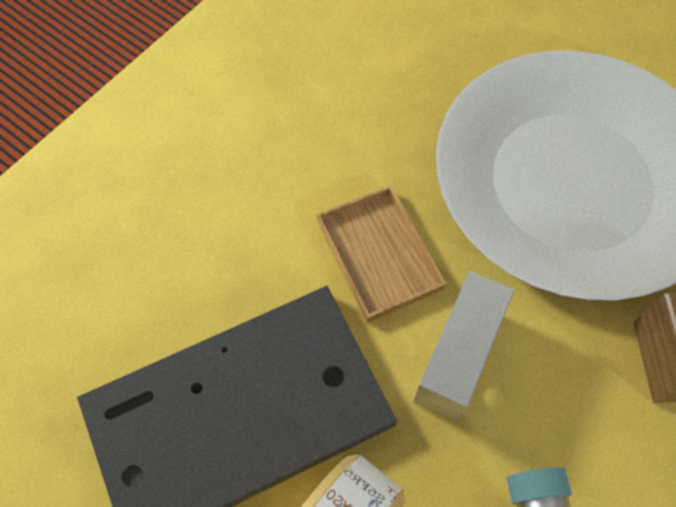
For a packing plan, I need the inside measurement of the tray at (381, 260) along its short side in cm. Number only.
5.0
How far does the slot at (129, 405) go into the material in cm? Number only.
0.6
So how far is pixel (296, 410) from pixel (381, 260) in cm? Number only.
11.1
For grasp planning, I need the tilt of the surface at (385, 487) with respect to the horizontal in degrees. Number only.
58
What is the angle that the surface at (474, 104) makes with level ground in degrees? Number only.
30
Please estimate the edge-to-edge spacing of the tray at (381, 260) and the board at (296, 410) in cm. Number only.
1.3
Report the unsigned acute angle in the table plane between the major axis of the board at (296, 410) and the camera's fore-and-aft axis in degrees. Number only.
66
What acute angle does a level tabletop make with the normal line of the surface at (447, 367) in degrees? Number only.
90
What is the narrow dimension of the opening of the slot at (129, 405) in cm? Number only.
0.7
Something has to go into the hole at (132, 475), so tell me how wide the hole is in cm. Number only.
1.2
